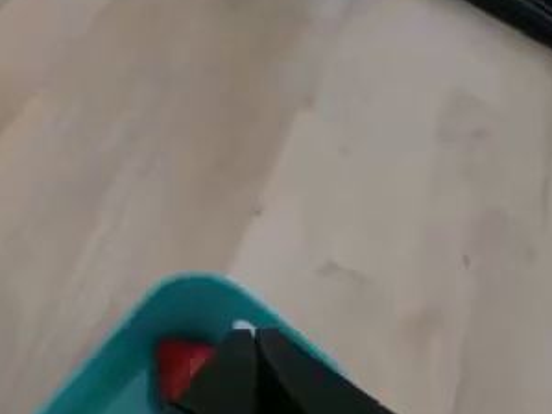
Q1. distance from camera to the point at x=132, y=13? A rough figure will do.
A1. Somewhere near 383 mm.

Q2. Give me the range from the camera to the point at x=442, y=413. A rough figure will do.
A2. Roughly 320 mm from the viewpoint.

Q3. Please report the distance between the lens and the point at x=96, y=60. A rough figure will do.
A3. It's 352 mm away.

